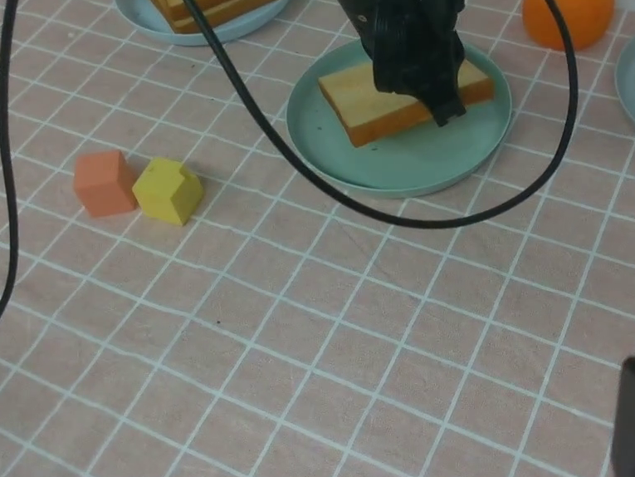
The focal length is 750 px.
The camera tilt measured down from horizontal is 52°.
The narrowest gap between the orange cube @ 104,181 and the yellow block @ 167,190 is 0.011 meters.
